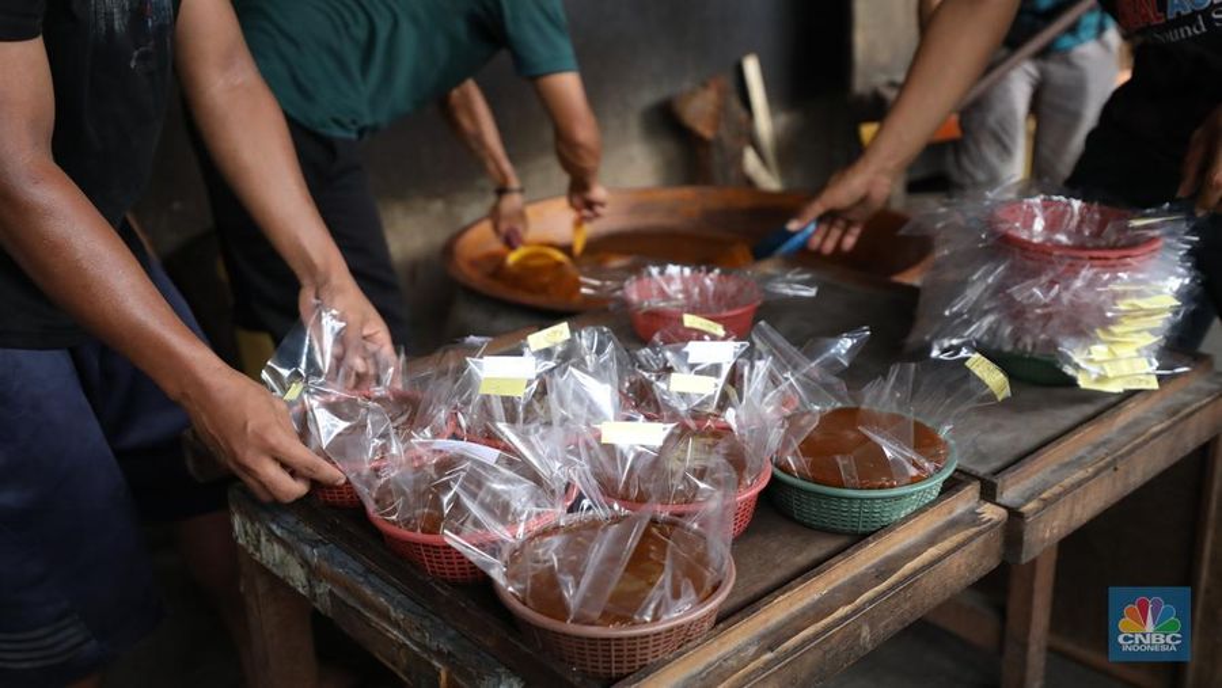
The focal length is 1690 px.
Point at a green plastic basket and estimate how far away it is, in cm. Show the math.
Position in the image: (853, 501)
Edge pixels: (777, 506), (937, 494)
Size in pixels = √((937 - 777)² + (506 - 494)²) = 160 px
True size ≈ 16.2 cm
Depth = focal length · true size / size in pixels = 1690 · 16.2 / 160 = 171.1 cm
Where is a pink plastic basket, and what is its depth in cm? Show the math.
Position in the image: (618, 639)
Edge pixels: (531, 639), (710, 628)
Size in pixels = √((710 - 531)² + (639 - 628)²) = 179 px
True size ≈ 16.0 cm
Depth = focal length · true size / size in pixels = 1690 · 16.0 / 179 = 151.1 cm
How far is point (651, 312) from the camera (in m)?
2.172
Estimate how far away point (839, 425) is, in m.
1.821
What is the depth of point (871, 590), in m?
1.648
